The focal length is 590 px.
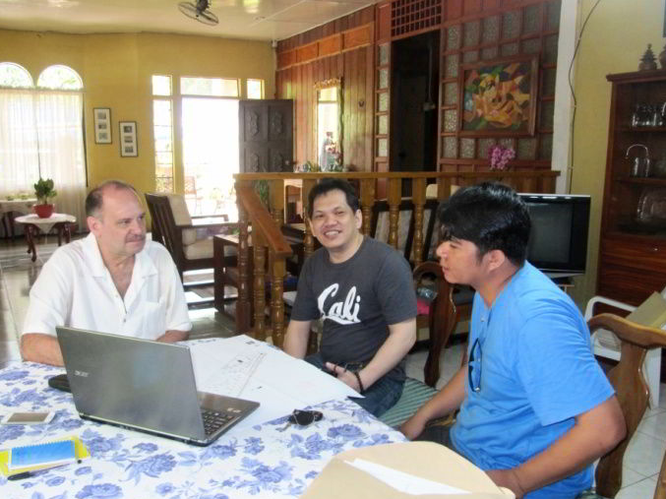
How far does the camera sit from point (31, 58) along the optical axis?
9.18m

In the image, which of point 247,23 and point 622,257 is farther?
point 247,23

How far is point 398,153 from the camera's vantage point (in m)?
7.46

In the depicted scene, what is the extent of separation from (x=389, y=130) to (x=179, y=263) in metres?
3.30

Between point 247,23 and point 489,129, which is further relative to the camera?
point 247,23

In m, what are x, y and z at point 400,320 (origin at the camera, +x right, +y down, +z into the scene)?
(0.23, 0.24, 1.98)

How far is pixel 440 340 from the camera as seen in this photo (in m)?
2.31

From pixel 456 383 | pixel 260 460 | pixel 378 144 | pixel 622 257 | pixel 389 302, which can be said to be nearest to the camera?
pixel 260 460

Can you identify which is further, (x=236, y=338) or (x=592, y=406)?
(x=236, y=338)

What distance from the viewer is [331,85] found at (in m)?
8.53

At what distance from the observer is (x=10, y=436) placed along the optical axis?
3.98 ft

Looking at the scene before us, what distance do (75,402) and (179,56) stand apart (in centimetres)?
924

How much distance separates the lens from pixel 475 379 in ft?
4.82

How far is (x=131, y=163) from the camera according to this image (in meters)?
9.70

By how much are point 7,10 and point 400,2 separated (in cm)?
521

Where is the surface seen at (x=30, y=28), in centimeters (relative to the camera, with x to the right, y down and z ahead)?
(-464, -339, 901)

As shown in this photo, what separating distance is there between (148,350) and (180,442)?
21 cm

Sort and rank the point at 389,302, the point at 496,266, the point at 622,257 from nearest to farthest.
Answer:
1. the point at 496,266
2. the point at 389,302
3. the point at 622,257

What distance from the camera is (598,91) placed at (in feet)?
14.2

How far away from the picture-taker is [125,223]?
183 centimetres

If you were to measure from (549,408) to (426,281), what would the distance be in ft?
9.50

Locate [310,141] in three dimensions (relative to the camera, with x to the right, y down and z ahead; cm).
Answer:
(-35, -168, 923)

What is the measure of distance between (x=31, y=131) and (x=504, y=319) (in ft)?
32.1
